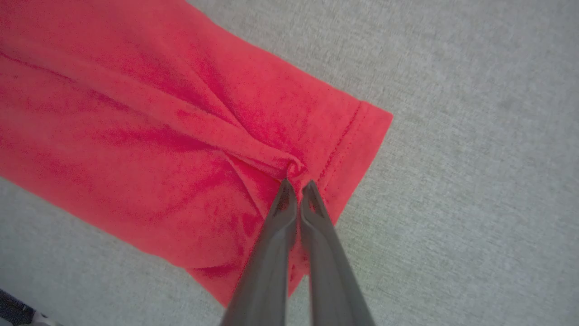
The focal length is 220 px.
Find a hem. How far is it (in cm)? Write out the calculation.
Location: (348, 136)
Edges: (333, 152), (366, 171)
Size in the image = sqrt((366 - 333)^2 + (171 - 152)^2) = 38 px
Real size: about 2.0 cm
Distance from the camera = focal length * real size / size in the image = 220 * 2.0 / 38 = 11.6 cm
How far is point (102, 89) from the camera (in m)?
0.117
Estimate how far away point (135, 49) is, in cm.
12.1
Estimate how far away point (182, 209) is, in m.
0.120
